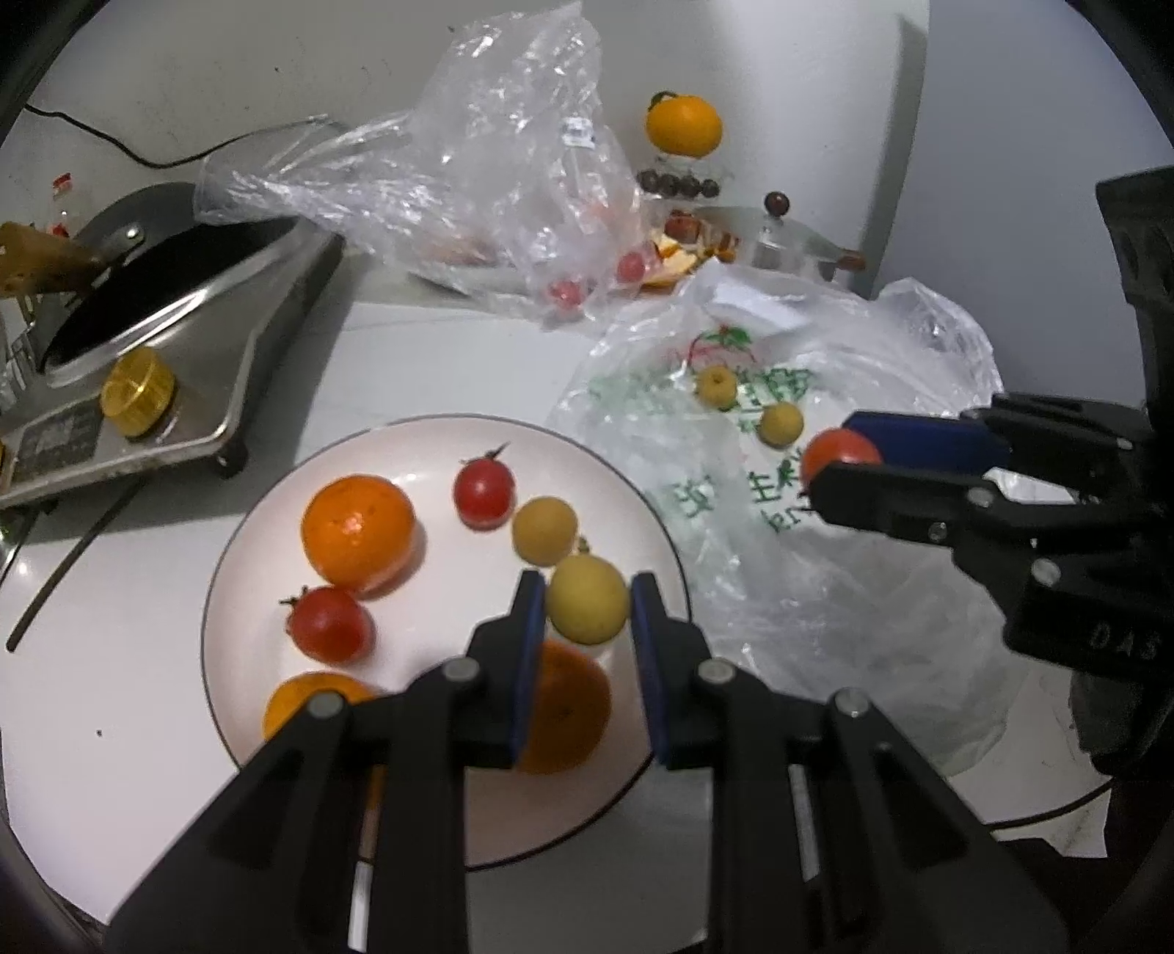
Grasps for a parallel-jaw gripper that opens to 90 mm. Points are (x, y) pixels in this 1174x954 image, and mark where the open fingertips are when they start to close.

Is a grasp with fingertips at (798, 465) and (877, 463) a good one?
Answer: No

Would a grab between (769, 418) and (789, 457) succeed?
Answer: Yes

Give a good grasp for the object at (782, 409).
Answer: [[732, 440], [822, 439]]

